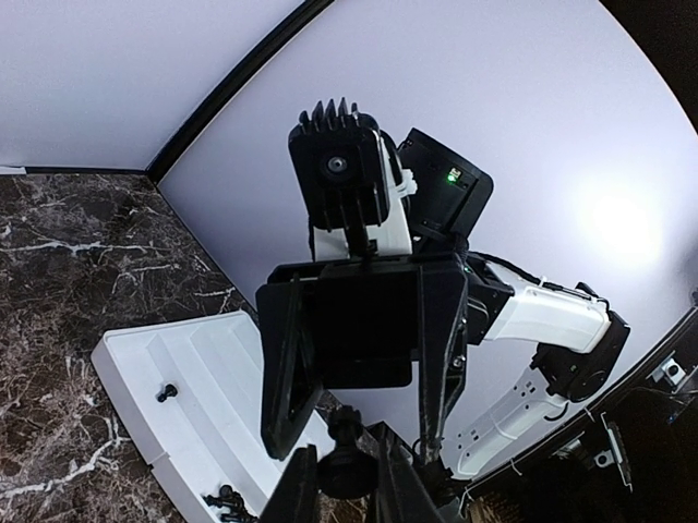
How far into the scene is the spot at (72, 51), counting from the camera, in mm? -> 339 mm
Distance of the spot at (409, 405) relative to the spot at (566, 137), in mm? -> 617 mm
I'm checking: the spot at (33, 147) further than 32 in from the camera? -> No
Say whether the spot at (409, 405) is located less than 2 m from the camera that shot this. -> Yes
